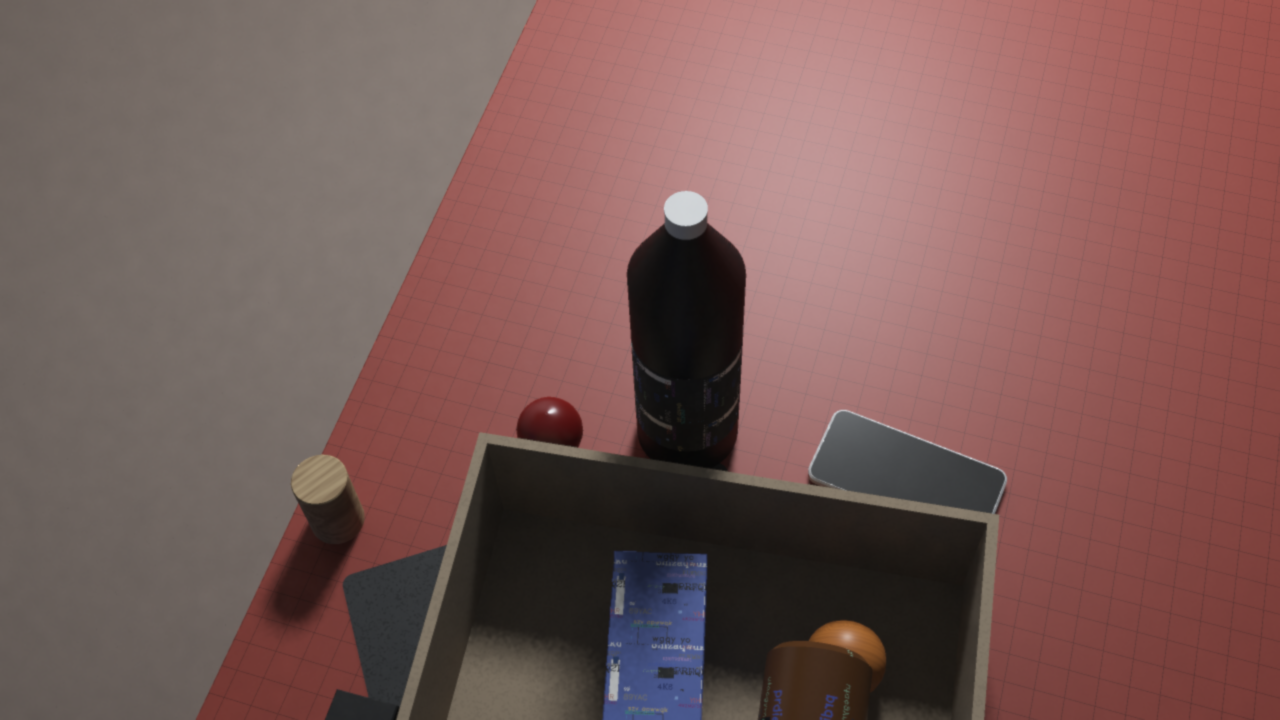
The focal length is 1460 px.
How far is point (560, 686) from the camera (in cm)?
115.2
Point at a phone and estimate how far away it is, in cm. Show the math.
Location: (901, 466)
Opposite edges: (820, 443), (995, 509)
Apparent span = sqrt((995 - 820)**2 + (509 - 443)**2) = 187 px
True span ~ 15.5 cm
Distance from the camera = focal length * true span / apparent span = 1460 * 15.5 / 187 = 121.0 cm
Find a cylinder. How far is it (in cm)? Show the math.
Location: (328, 499)
Opposite edges: (303, 511), (352, 487)
Apparent span = sqrt((352 - 303)**2 + (511 - 487)**2) = 55 px
True span ~ 4.3 cm
Distance from the camera = focal length * true span / apparent span = 1460 * 4.3 / 55 = 114.1 cm
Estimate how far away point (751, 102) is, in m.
1.47
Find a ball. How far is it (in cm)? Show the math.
Location: (550, 422)
Opposite edges: (520, 415), (582, 425)
Apparent span = sqrt((582 - 520)**2 + (425 - 415)**2) = 63 px
True span ~ 5.3 cm
Distance from the camera = focal length * true span / apparent span = 1460 * 5.3 / 63 = 122.8 cm
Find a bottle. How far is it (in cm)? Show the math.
Location: (687, 336)
Opposite edges: (630, 330), (742, 330)
Apparent span = 742 - 630 = 112 px
True span ~ 8.4 cm
Distance from the camera = focal length * true span / apparent span = 1460 * 8.4 / 112 = 109.5 cm
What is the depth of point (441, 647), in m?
1.09
